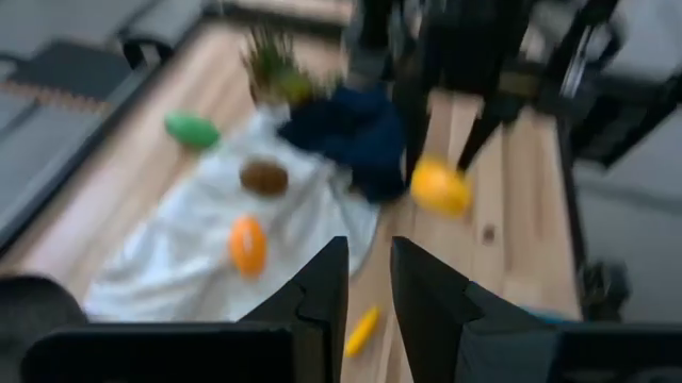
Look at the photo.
> Which one is farther, camera-wise: the brown ball or the white cloth?
the brown ball
> Can the hand, opened 2 inches, get around the brown ball? True or false?
false
